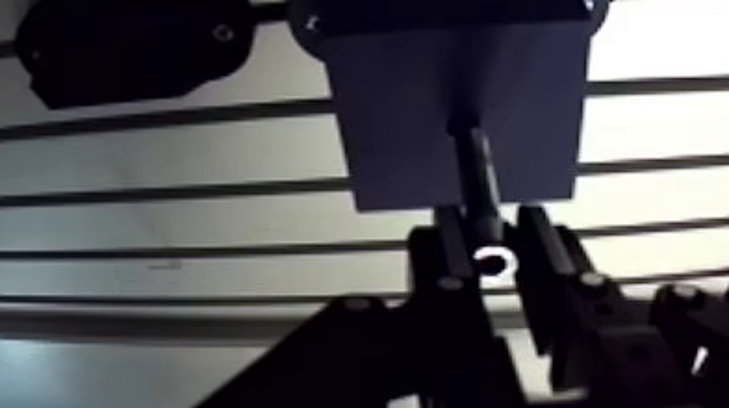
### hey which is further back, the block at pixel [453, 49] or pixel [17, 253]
pixel [17, 253]

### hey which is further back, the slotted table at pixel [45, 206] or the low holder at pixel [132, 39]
the slotted table

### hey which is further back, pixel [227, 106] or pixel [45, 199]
pixel [45, 199]

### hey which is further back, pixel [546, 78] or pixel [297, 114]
pixel [297, 114]

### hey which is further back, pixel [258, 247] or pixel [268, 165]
pixel [258, 247]

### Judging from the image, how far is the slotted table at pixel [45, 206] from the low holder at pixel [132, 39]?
~0.152 metres

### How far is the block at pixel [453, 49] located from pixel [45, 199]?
~0.268 metres

